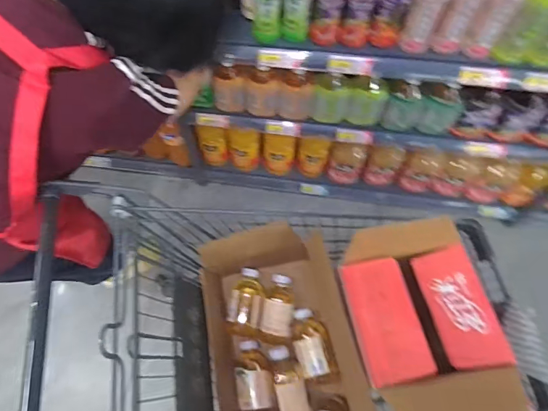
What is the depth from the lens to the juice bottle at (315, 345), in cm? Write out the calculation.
Edge pixels: (298, 308), (320, 381)
Real size across the view ≈ 16.9 cm
Size in pixels = sqrt((320 - 298)^2 + (381 - 308)^2) = 76 px
Focal length ≈ 410 px
Distance = focal length * real size / size in pixels = 410 * 16.9 / 76 = 91.2 cm
